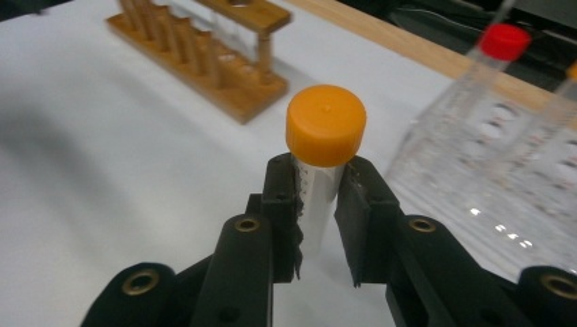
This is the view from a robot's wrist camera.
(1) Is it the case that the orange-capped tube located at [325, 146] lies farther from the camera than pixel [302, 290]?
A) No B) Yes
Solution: A
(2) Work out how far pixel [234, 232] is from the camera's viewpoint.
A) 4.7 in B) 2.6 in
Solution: B
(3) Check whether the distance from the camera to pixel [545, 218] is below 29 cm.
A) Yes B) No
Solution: A
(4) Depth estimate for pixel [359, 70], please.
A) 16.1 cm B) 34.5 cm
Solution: B
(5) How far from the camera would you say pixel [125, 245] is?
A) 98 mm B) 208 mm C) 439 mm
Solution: B
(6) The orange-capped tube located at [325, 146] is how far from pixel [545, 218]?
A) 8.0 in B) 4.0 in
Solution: A
